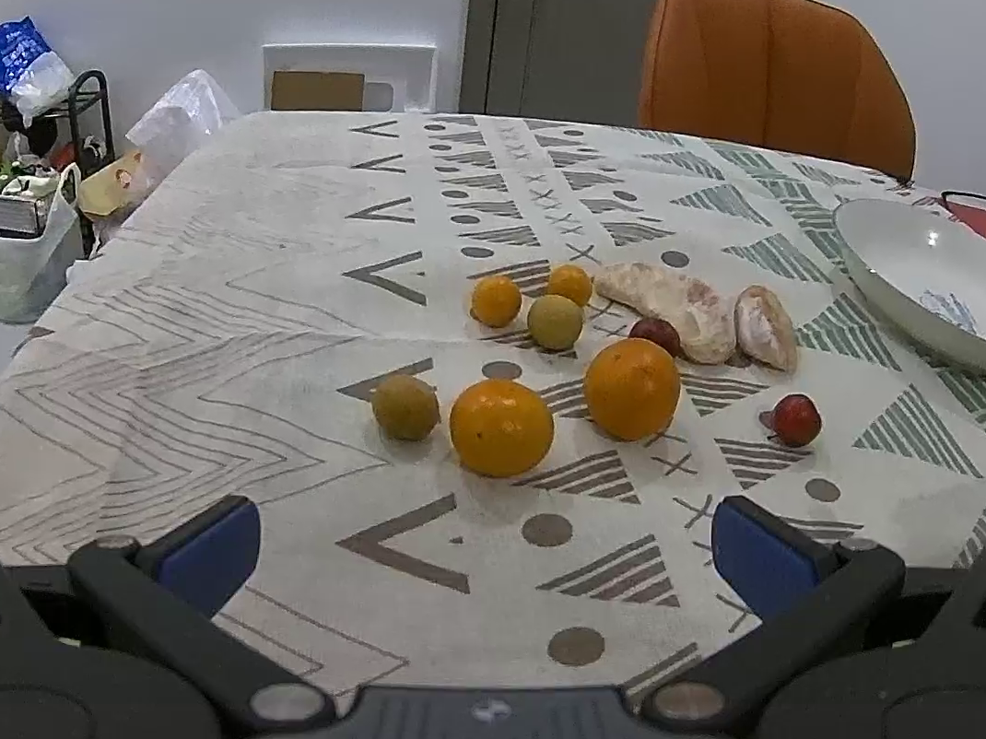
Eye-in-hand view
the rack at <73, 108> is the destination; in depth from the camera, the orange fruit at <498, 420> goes farther
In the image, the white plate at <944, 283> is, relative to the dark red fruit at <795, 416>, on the right.
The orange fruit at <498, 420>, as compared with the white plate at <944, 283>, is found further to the left in the image.
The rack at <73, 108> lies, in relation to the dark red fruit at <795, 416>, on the left side of it in the image.
